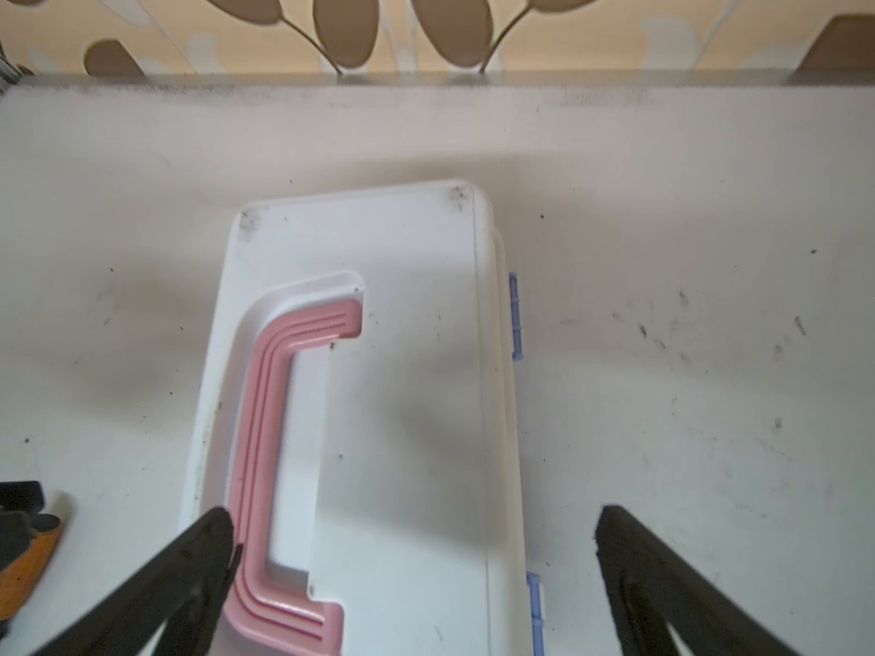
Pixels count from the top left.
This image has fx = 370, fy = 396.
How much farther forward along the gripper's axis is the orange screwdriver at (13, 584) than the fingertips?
approximately 0.100 m
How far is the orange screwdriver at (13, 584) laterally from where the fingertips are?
left by 0.291 m
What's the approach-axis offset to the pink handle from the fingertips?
approximately 0.018 m
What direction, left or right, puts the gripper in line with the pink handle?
left
